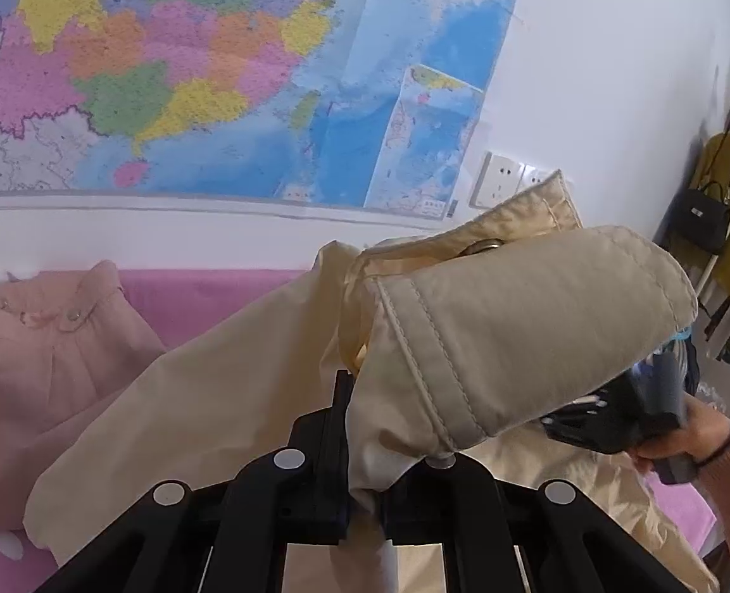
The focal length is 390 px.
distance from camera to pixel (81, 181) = 32 centimetres
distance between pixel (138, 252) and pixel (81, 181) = 11 centimetres
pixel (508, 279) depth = 9 centimetres
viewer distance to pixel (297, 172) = 44 centimetres
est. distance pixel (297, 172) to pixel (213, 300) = 18 centimetres
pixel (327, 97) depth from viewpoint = 41 centimetres
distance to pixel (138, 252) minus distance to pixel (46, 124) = 11 centimetres
